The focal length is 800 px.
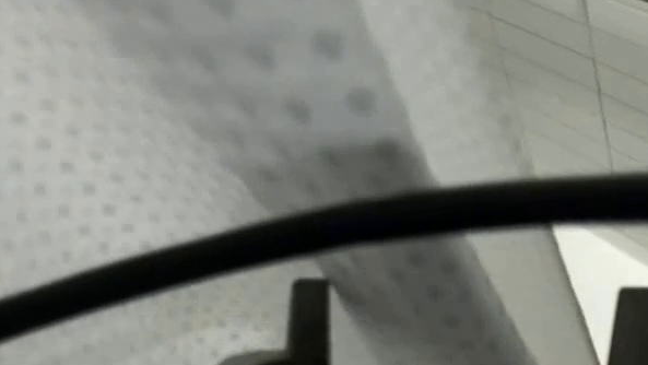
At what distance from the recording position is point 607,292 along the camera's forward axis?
6.217ft

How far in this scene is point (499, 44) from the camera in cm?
168.8

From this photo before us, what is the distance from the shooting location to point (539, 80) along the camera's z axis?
65.38 inches

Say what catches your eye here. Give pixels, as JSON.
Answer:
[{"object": "black cable", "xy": [331, 225]}]

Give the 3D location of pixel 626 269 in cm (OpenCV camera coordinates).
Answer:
(72.7, 21.0, 190.8)

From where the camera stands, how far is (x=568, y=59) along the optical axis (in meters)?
1.50

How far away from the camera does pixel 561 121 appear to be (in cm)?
172.7

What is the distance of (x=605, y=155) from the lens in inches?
65.74

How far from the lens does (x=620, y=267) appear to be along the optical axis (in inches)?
75.56

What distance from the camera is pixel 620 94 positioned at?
144.9 cm
